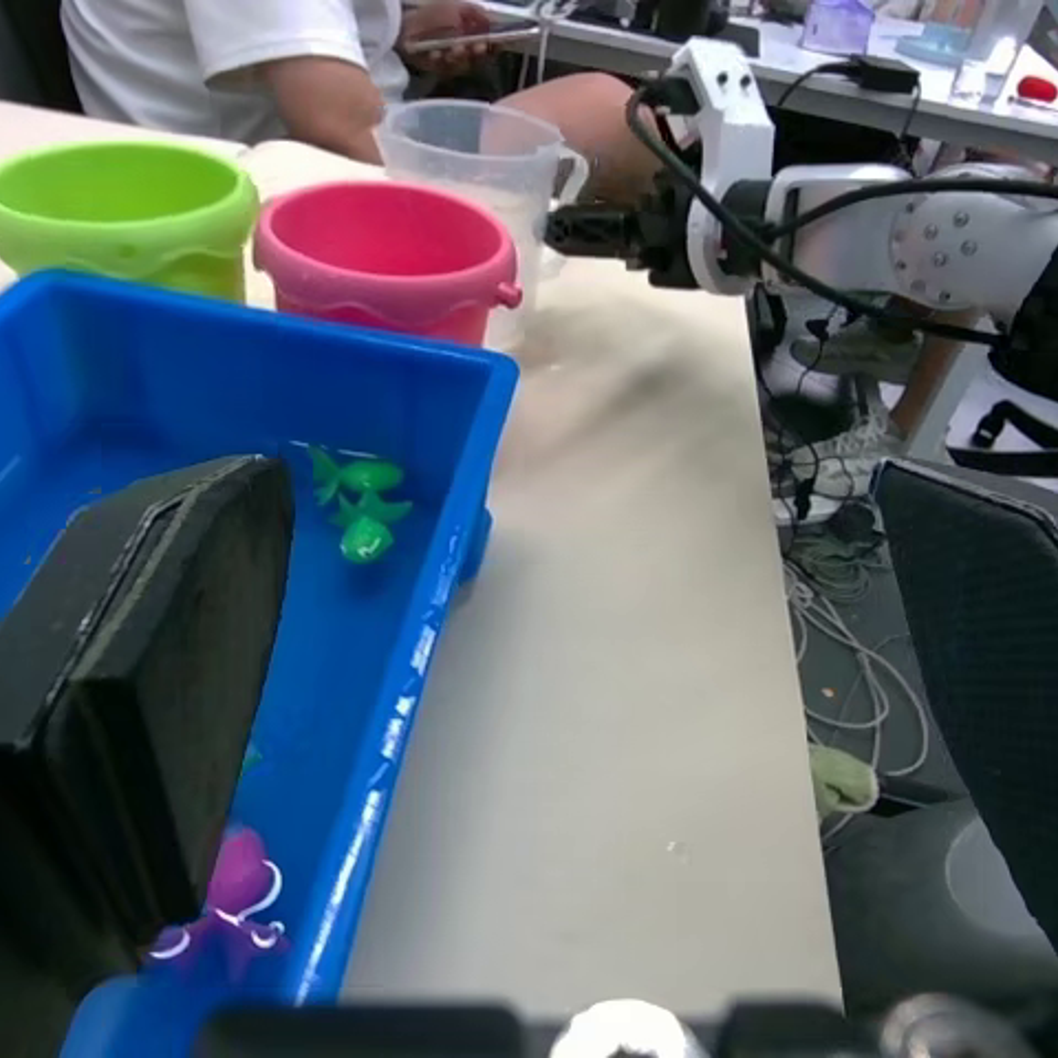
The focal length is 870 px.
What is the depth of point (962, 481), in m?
0.084
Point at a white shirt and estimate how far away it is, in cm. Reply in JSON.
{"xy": [159, 65], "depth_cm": 87.8}
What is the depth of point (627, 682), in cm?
32.4
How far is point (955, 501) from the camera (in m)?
0.083
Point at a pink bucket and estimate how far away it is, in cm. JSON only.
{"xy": [408, 258], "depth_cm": 42.7}
